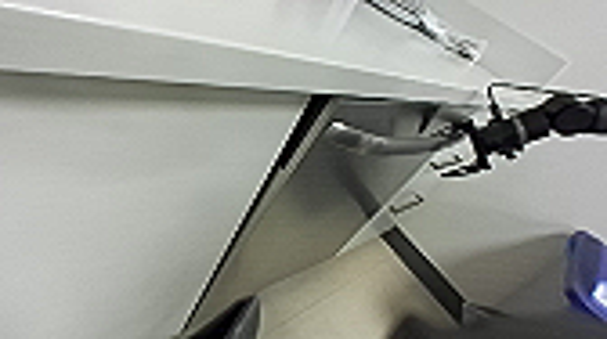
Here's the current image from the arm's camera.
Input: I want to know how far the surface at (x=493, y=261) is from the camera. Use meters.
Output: 1.311 m
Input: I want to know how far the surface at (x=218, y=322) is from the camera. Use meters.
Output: 0.104 m
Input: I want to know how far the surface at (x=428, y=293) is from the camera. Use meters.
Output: 1.513 m
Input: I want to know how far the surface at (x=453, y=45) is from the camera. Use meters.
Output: 1.098 m
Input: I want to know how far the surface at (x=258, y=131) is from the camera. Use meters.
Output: 0.421 m
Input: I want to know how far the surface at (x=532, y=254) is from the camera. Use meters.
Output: 1.217 m
